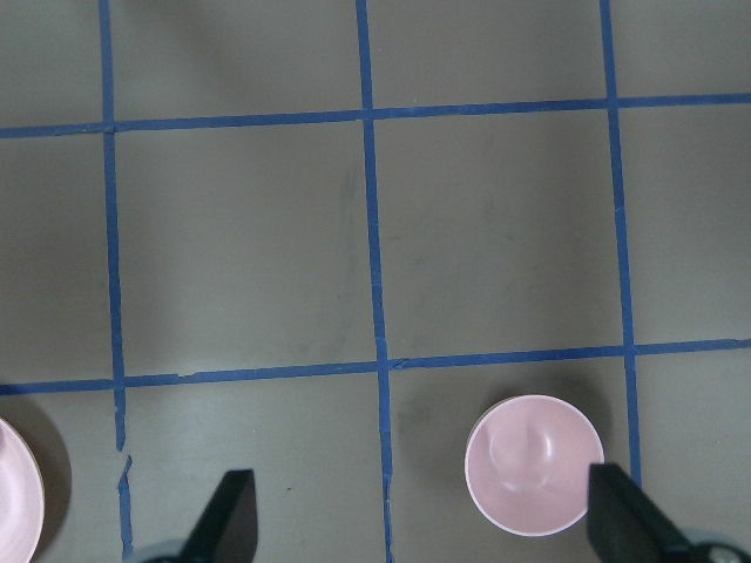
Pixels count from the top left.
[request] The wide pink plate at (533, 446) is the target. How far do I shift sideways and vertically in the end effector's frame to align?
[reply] 12.9 cm to the right, 12.9 cm down
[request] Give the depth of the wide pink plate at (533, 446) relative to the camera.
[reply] approximately 50.6 cm
